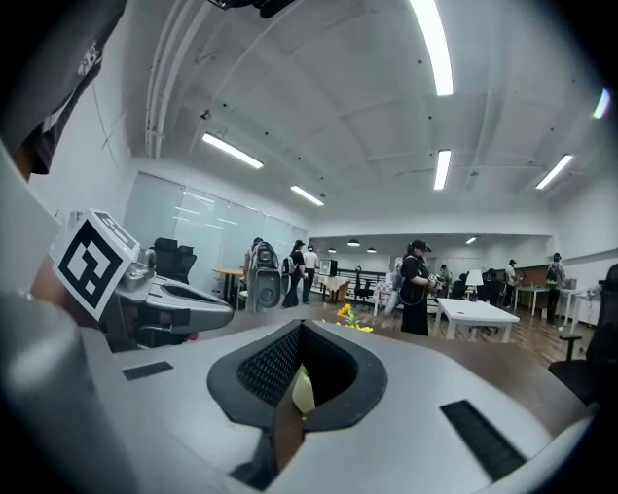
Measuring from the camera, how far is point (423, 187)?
370.6 cm

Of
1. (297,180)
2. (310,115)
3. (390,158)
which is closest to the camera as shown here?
(310,115)

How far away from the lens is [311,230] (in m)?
6.104

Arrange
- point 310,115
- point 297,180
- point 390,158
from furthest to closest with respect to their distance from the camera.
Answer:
point 297,180 → point 390,158 → point 310,115

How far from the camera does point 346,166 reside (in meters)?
3.811

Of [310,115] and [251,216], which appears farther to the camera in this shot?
[251,216]

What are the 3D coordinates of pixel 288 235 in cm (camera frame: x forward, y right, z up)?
(523.0, -73.7, 40.3)

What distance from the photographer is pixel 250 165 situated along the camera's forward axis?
3825 millimetres

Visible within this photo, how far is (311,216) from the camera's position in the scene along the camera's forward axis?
20.272ft

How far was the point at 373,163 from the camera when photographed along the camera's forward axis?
348.9 cm

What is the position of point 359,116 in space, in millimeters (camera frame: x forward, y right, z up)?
(2188, 983, 2528)

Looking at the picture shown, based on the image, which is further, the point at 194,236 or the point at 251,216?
the point at 251,216

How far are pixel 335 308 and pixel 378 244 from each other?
11.626 feet

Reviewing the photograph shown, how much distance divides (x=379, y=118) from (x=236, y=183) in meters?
3.752

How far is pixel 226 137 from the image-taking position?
8.755ft

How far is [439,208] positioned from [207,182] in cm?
635.1

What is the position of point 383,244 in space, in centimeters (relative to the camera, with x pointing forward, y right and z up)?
(568.6, 309.7, 9.8)

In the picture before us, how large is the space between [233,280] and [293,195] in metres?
3.600

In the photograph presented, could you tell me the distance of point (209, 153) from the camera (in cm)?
289.2

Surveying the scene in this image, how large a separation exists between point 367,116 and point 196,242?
4544 mm

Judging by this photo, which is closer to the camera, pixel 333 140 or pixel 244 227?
pixel 333 140

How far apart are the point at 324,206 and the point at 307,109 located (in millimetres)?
3805

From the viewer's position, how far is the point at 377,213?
4550 mm
